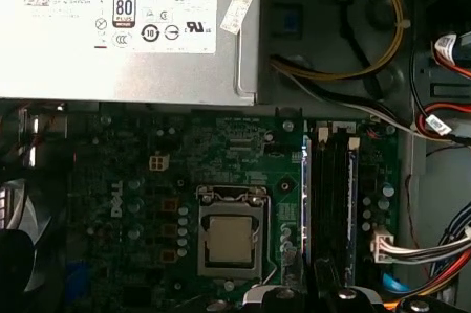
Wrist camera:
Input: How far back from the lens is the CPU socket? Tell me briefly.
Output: That's 0.293 metres.
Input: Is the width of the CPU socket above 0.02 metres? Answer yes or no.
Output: Yes.
